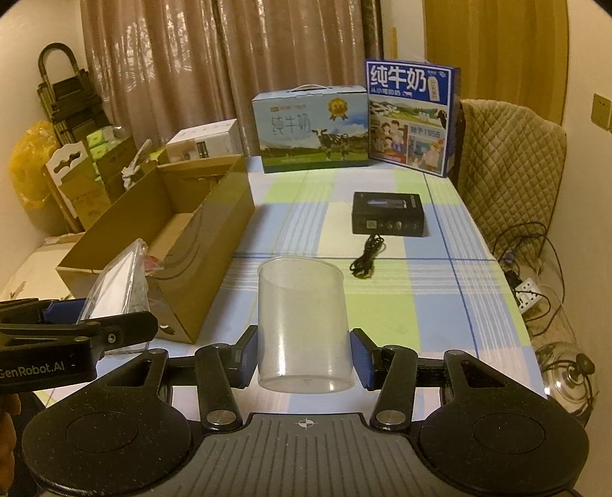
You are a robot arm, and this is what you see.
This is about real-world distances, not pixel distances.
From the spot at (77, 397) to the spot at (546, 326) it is 38.2 in.
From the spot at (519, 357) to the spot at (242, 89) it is 65.4 in.
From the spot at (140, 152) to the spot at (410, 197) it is 48.9 in.
